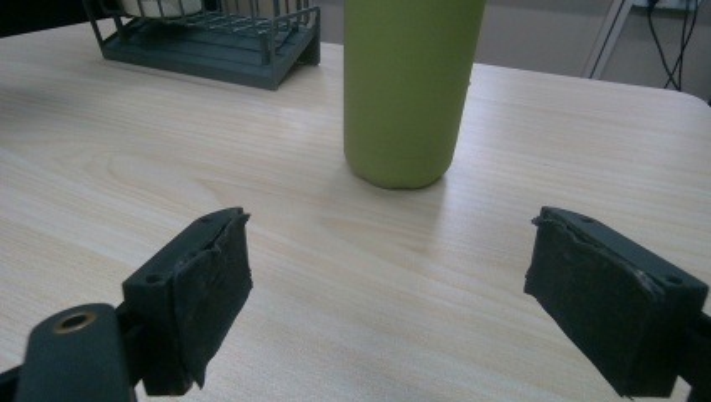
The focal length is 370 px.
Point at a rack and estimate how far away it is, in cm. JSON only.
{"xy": [233, 41], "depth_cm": 38.4}
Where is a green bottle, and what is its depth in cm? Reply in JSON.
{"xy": [411, 37], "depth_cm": 16.8}
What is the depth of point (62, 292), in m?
0.154
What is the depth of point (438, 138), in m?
0.204
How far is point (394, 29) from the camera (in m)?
0.167
